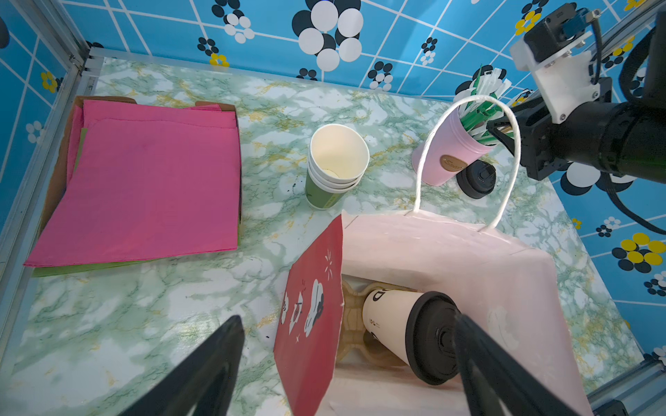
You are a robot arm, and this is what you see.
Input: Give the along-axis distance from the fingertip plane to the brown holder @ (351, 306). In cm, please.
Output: 18.7 cm
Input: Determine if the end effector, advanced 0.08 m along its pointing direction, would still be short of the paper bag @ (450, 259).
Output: yes
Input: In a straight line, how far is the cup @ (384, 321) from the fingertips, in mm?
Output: 231 mm
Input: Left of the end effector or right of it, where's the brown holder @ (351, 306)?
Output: right
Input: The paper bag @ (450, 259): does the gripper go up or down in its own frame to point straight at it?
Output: down
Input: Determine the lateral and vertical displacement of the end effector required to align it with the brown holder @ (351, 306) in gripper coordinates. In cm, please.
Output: right by 1.2 cm, down by 21.8 cm
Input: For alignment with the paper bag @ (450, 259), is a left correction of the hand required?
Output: no
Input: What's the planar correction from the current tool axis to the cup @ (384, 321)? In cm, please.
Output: right by 5.3 cm, down by 18.0 cm
